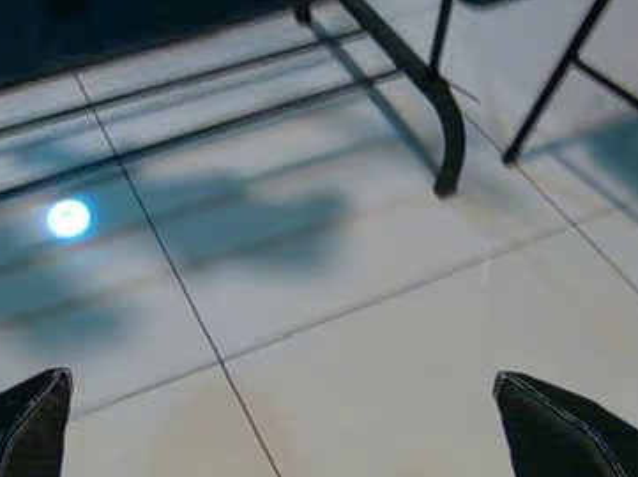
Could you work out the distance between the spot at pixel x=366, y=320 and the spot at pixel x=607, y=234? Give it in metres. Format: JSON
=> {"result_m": 0.384}
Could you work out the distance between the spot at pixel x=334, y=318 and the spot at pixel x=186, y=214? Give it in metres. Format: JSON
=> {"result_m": 0.273}
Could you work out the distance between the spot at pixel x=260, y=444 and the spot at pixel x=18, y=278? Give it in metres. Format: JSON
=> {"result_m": 0.408}
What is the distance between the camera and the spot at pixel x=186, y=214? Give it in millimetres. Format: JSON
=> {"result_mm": 1039}
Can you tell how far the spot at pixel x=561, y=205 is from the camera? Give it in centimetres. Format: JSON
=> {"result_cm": 110.3}
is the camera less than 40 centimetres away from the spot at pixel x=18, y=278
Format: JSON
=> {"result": false}
